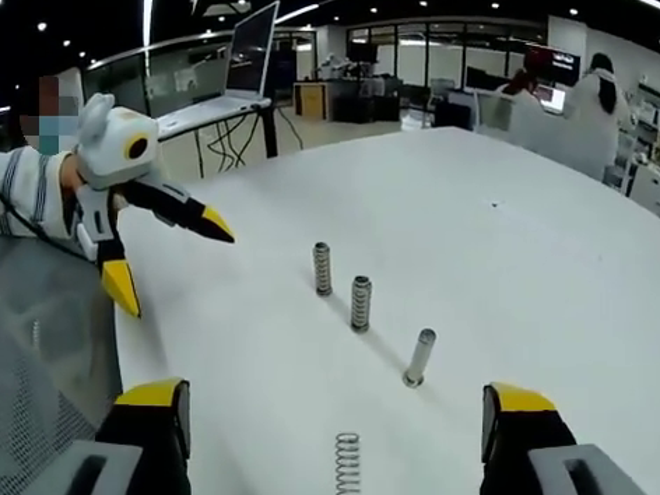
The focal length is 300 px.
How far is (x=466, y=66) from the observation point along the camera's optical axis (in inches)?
168.97

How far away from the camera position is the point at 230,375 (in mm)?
224

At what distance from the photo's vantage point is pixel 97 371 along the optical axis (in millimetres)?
217

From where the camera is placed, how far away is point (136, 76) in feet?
13.851

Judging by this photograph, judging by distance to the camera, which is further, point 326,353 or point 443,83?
point 443,83

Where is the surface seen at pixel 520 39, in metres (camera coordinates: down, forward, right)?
(-3.735, 3.431, 3.361)

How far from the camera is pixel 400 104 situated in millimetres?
4794

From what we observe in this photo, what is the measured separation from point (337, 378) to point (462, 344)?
11.7 centimetres

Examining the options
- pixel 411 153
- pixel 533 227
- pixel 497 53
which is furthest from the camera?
pixel 497 53

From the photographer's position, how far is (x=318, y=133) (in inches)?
157.72

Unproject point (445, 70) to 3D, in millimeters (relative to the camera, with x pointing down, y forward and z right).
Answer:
(-3359, 4554, 2160)

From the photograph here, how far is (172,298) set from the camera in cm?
30.3

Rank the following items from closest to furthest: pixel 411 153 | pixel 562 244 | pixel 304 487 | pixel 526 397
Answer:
1. pixel 526 397
2. pixel 304 487
3. pixel 562 244
4. pixel 411 153

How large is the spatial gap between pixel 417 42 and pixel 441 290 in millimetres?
6151

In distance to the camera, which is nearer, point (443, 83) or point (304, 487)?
point (304, 487)

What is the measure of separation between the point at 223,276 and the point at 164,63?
635.5 centimetres

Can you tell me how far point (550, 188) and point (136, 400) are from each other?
804mm

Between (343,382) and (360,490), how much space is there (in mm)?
90

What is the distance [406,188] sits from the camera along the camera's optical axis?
0.532m

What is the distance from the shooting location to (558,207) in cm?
47.9

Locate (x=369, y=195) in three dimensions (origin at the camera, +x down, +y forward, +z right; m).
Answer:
(-0.092, 0.507, 0.069)

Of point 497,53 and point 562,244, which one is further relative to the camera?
point 497,53

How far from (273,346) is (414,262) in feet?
0.630
